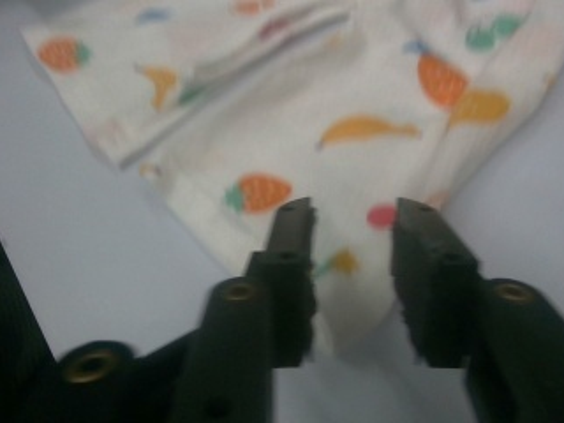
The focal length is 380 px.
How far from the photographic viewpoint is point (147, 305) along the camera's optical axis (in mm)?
157

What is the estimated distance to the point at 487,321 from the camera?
6.0 cm

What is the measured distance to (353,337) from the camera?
0.13 m

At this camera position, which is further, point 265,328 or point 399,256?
point 399,256

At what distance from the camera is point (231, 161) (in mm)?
186

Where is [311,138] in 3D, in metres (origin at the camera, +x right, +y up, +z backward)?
(0.014, 0.035, -0.184)

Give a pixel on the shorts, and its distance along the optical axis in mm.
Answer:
(356,113), 186 mm

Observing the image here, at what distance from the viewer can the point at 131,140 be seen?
8.09 inches

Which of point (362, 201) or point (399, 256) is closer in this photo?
point (399, 256)

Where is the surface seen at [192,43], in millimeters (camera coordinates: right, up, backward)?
(-53, 101, -235)

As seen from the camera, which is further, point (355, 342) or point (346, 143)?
point (346, 143)

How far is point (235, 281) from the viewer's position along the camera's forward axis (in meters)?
0.08

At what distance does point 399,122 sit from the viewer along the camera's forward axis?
178 millimetres

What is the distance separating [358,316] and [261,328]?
0.08 m

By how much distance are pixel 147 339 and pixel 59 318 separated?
0.135 feet

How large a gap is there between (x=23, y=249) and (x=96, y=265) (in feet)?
0.13

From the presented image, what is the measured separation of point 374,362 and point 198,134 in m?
0.14

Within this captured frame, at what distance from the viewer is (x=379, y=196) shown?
15.9 centimetres
